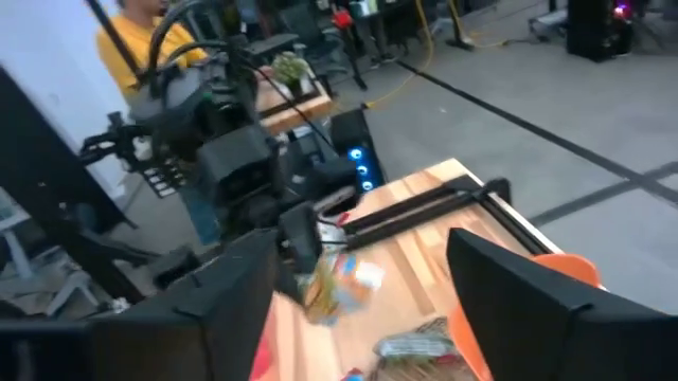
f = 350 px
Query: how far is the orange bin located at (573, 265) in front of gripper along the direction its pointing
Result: About 0.244 m
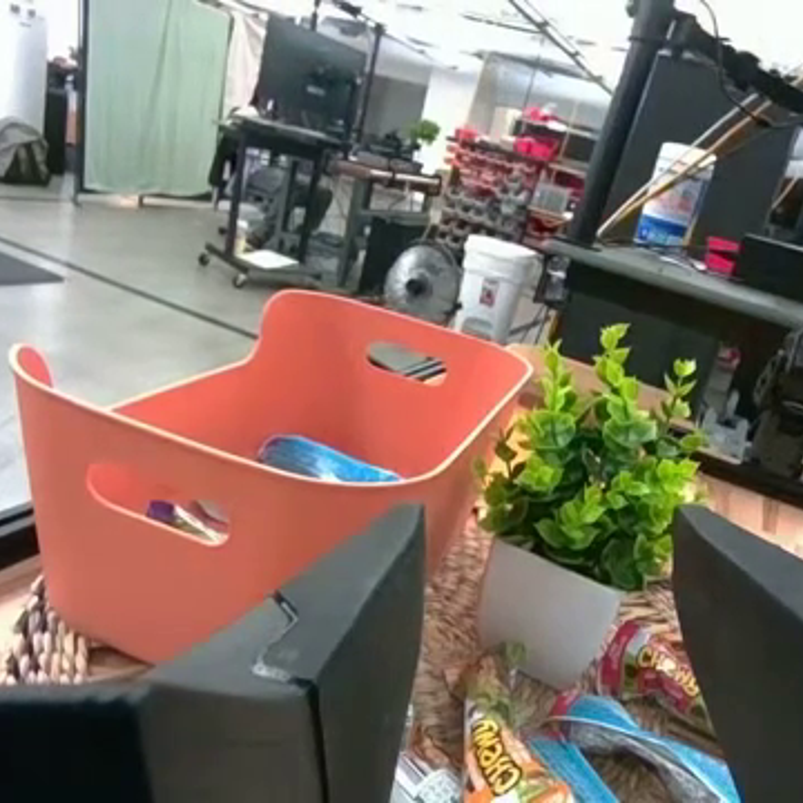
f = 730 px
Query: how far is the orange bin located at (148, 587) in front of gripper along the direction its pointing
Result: About 0.159 m
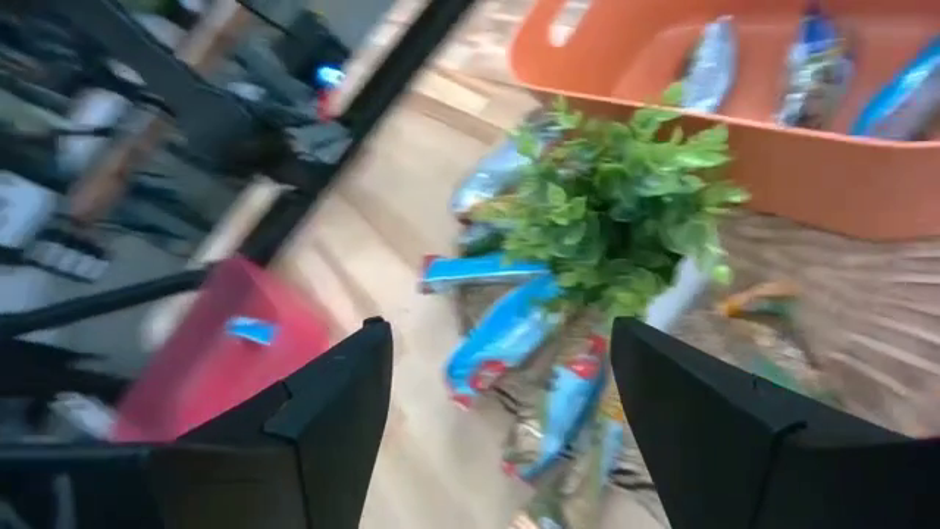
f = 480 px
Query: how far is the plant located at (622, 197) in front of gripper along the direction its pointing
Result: About 0.106 m
